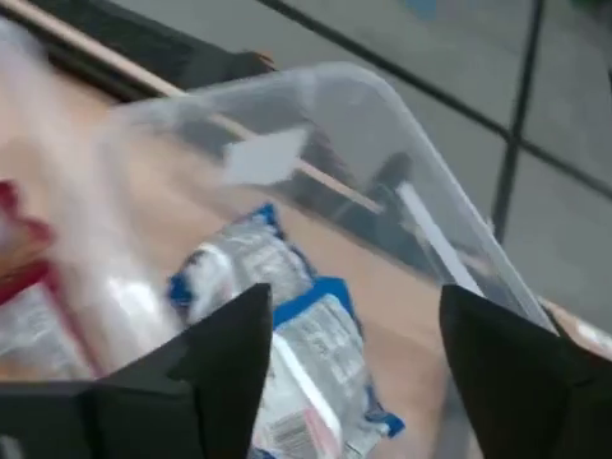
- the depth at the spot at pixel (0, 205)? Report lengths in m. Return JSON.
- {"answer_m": 0.236}
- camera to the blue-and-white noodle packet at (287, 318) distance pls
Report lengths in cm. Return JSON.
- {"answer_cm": 27.3}
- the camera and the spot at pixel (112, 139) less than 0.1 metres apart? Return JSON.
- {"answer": false}
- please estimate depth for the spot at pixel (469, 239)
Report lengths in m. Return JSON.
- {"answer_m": 0.229}
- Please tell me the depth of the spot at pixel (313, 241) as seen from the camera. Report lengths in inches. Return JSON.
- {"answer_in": 14.3}
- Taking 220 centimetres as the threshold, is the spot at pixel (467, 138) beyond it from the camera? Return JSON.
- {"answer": false}
